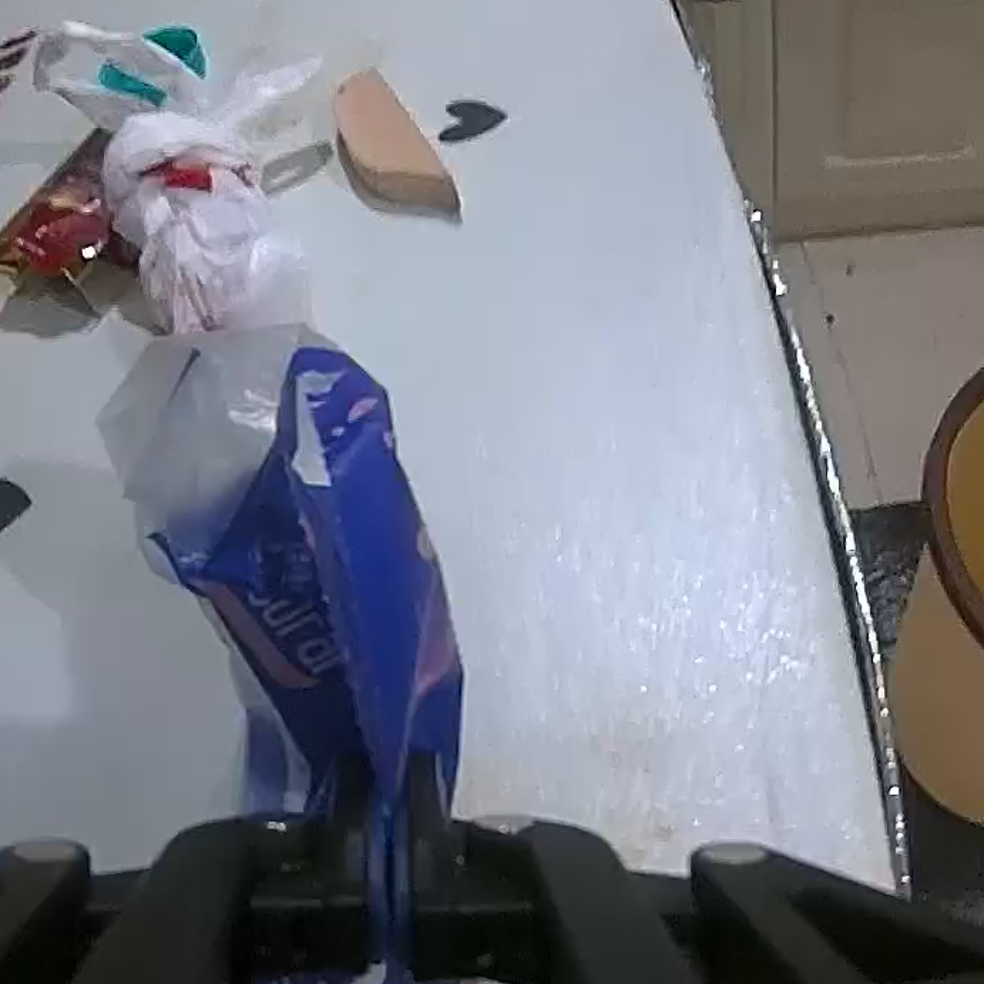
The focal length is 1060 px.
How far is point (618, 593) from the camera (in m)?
0.262
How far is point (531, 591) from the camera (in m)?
0.269
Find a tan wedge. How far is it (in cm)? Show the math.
Pixel: (393, 165)
Edge pixels: (353, 189), (423, 133)
Apparent size = √((423 − 353)² + (189 − 133)²) = 90 px
Actual size ≈ 3.2 cm
Distance from the camera = focal length × actual size / apparent size = 1060 × 3.2 / 90 = 37.7 cm
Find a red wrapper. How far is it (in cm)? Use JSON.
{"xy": [59, 229], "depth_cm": 36.4}
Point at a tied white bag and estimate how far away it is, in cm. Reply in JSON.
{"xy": [201, 237], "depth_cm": 31.1}
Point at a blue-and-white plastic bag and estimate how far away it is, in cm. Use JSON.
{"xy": [329, 564], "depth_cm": 11.0}
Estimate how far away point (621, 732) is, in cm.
24.2
